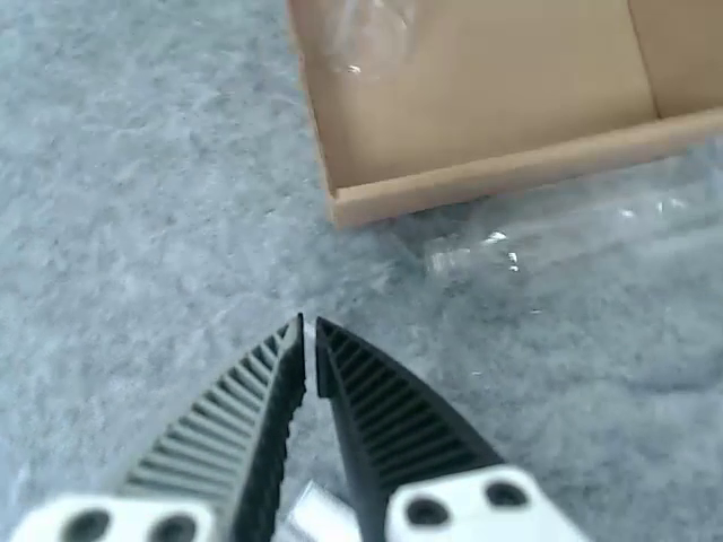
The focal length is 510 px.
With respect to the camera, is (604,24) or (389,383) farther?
(604,24)

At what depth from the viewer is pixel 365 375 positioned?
0.362ft

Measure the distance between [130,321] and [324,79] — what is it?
0.462ft

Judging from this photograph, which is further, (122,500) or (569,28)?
(569,28)

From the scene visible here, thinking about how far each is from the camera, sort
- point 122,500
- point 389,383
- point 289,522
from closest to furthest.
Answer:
point 122,500, point 389,383, point 289,522

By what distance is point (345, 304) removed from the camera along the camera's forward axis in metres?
0.225

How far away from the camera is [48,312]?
22.6 centimetres

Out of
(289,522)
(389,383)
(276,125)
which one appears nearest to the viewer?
(389,383)

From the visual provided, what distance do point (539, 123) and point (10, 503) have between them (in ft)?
0.938

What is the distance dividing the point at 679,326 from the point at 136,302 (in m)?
0.240

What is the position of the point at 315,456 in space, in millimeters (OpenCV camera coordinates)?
(-19, 78, 216)

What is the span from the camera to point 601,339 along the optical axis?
224 millimetres

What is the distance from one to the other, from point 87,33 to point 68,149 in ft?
0.194

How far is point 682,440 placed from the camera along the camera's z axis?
0.218 metres

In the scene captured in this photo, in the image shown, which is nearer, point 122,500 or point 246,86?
point 122,500

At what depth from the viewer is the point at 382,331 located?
223mm

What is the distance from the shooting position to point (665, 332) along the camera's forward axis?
224 mm

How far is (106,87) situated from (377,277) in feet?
0.514

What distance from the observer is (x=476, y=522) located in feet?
0.229

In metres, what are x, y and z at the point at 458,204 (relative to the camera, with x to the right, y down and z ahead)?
(0.045, -0.031, 0.233)

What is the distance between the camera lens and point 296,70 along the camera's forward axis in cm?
24.3

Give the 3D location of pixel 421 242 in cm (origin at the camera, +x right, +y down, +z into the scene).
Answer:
(2.8, -1.4, 23.0)

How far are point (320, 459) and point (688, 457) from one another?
15.7cm
